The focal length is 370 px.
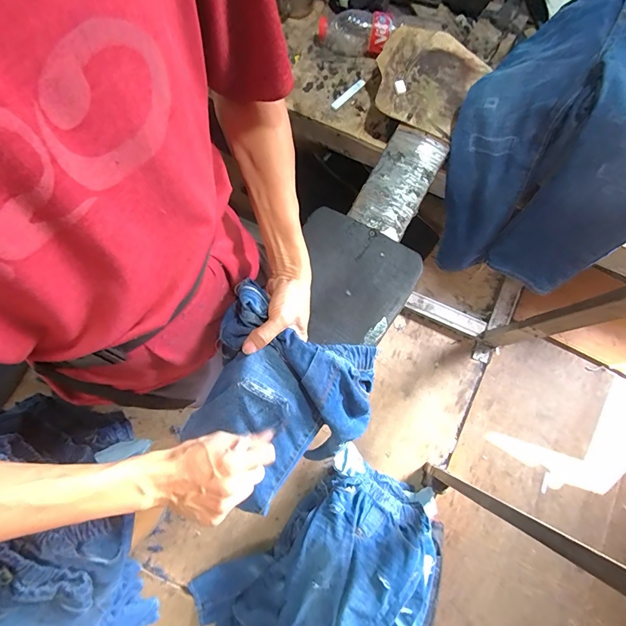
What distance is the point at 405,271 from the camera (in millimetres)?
566

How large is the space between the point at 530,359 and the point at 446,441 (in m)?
0.465

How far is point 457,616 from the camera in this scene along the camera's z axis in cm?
129.9

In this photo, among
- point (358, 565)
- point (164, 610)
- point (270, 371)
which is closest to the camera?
point (270, 371)

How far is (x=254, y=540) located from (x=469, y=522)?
2.623ft

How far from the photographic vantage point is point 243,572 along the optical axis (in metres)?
1.263

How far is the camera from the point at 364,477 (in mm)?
1188

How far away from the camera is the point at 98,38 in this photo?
0.632 ft

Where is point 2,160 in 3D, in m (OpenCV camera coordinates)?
(-0.159, -0.078, 0.187)

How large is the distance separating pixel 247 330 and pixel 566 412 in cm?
143.8

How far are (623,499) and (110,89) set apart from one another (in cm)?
192.6

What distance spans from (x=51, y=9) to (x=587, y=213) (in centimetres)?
70.0

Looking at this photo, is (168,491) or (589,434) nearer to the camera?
(168,491)

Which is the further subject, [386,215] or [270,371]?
[386,215]

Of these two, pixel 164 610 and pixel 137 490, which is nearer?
pixel 137 490

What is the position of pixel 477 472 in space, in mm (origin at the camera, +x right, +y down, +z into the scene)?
(622, 603, 1381)

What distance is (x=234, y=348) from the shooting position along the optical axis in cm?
48.4

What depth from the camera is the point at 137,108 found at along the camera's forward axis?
232mm

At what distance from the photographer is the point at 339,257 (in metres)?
0.572

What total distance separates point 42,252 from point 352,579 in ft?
3.778

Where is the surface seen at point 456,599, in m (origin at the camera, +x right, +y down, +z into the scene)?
(0.515, 1.028, 1.314)

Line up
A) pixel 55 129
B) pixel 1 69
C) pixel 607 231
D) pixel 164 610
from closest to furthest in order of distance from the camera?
1. pixel 1 69
2. pixel 55 129
3. pixel 607 231
4. pixel 164 610

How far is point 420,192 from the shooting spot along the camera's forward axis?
0.606 meters
